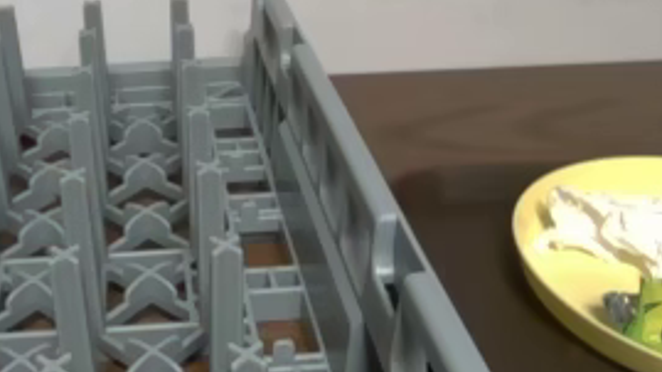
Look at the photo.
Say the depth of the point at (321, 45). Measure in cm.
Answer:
Roughly 61.5 cm
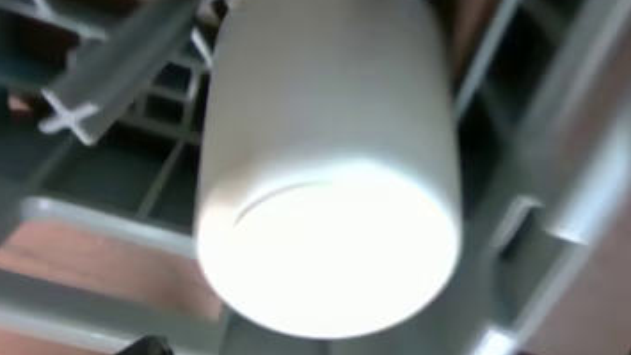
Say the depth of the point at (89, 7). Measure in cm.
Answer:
Roughly 20.3 cm
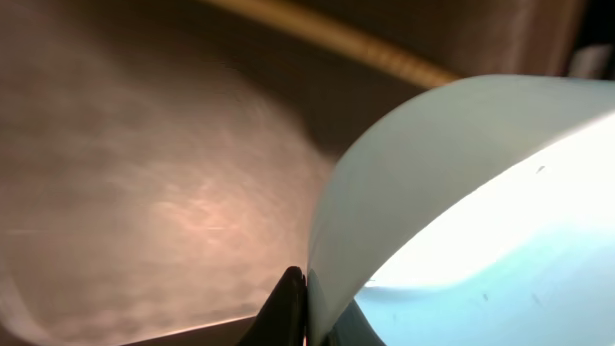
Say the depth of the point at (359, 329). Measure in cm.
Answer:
Roughly 6.2 cm
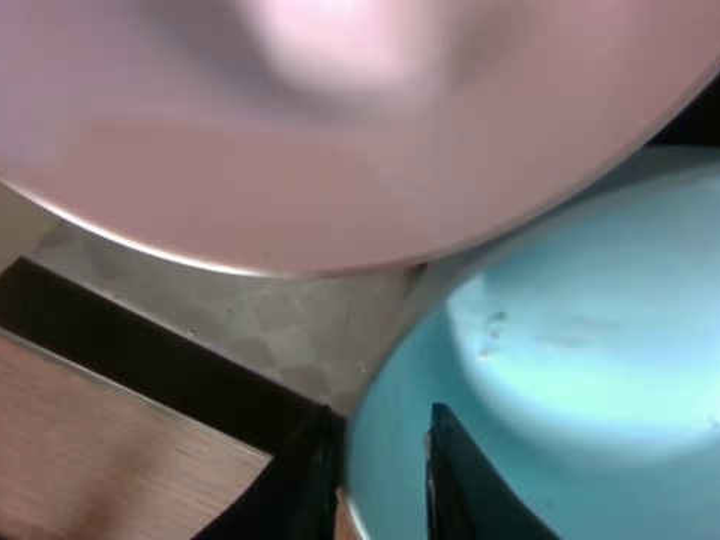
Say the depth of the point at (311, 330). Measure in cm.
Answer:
Roughly 13.3 cm
